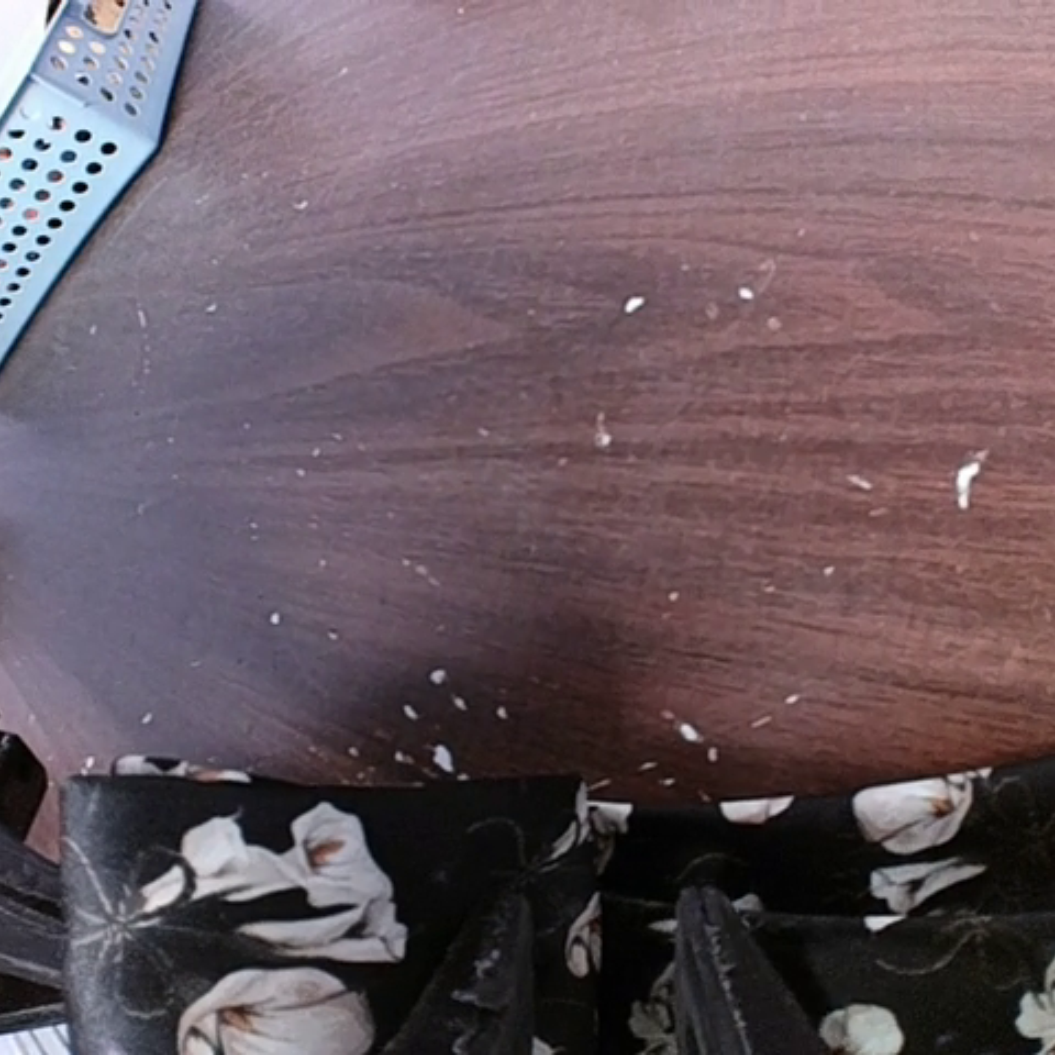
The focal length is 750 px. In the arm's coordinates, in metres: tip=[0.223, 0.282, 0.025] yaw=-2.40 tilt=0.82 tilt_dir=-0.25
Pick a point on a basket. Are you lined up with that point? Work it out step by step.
Basket: pixel (80, 130)
Spot straight below the gripper: (646, 903)
Gap right in the image ~ -0.256 m
Gap up in the image ~ 0.280 m
Image right, in the arm's axes = (cos(yaw), sin(yaw)) = (cos(-2.40), sin(-2.40)) = (-0.737, -0.675)
Image up, in the arm's axes = (-sin(yaw), cos(yaw)) = (0.675, -0.737)
Move = gap right * image right + gap up * image up = -0.256 * (-0.737, -0.675) + 0.280 * (0.675, -0.737) = (0.378, -0.034) m
New position = tip + move = (0.223, 0.282) + (0.378, -0.034) = (0.601, 0.248) m
Length of the move = sqrt(0.378**2 + (-0.034)**2) = 0.380 m
Lined up (within 0.02 m)? 0.380 >= 0.02, so no
